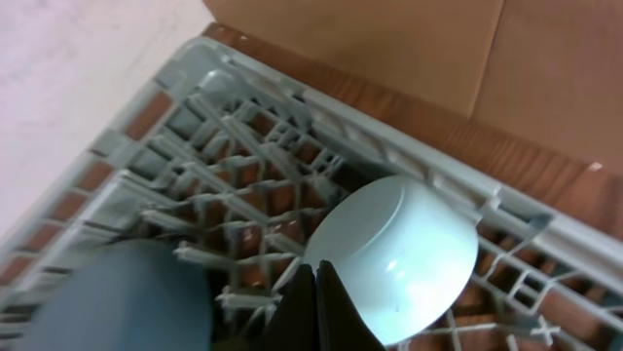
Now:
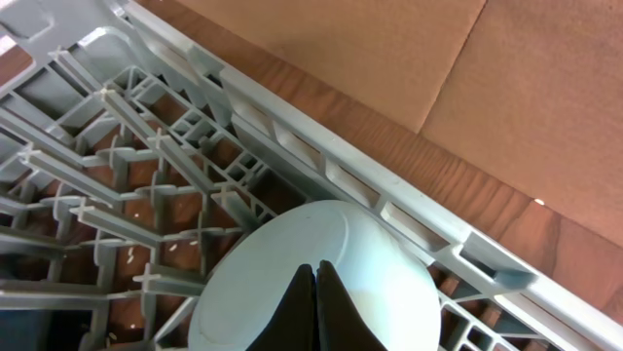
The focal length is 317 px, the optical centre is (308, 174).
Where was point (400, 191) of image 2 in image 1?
[443, 163]
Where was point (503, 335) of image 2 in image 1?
[557, 279]
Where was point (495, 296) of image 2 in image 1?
[534, 240]
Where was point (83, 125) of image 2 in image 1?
[204, 143]
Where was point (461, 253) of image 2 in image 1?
[502, 208]
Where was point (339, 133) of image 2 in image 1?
[399, 126]
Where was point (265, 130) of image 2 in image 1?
[339, 130]
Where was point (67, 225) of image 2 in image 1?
[205, 215]
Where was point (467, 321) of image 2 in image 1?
[522, 269]
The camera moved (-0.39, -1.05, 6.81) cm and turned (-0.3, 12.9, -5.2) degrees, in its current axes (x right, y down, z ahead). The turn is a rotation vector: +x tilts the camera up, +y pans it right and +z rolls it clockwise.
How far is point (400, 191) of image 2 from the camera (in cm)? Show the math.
Same point in image 1: (443, 163)
Lens distortion: small
Corrected for the turn = (443, 163) rotated by (0.3, -12.9, 5.2) degrees = (365, 170)
Parallax in x = 365 − 400 = -35 px
Pixels from centre = 365 − 308 = 57 px
Depth = (focal length × move right − pixels from centre × move ahead) / parallax = (317 × (-0.39) − 57 × 6.81) / (-35) = (-123.63 − 388.17) / (-35) = -511.8 / (-35) = 14.6 cm
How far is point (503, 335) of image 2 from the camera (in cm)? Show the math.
Same point in image 1: (557, 279)
Lens distortion: small
Corrected for the turn = (557, 279) rotated by (0.3, -12.9, 5.2) degrees = (449, 280)
Parallax in y = 280 − 335 = -55 px
Pixels from centre = 280 − 174 = 106 px
Depth = (focal length × move down − pixels from centre × move ahead) / parallax = (317 × (-1.05) − 106 × 6.81) / (-55) = (-332.85 − 721.86) / (-55) = -1054.71 / (-55) = 19.2 cm
